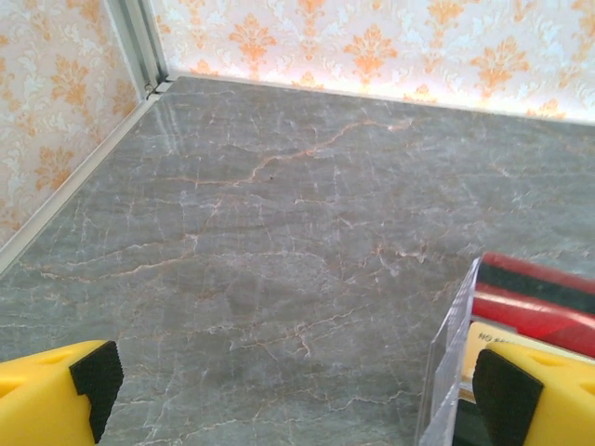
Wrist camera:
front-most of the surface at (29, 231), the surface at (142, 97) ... the surface at (29, 231)
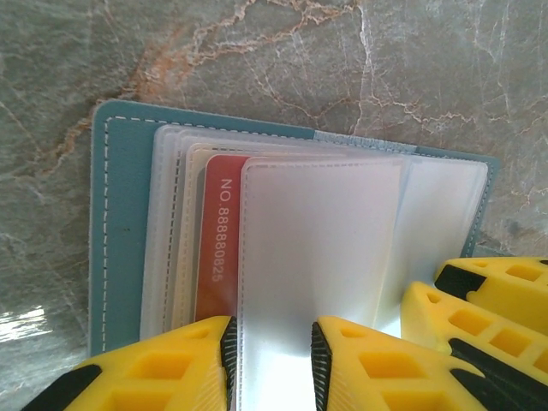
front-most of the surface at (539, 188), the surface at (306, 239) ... the surface at (306, 239)
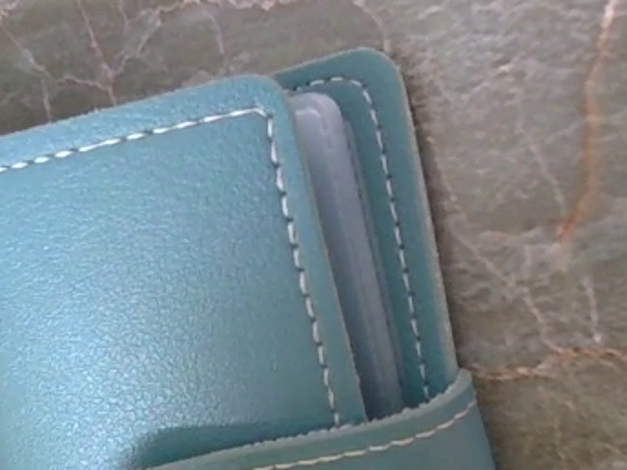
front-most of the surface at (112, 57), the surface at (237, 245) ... the surface at (237, 245)
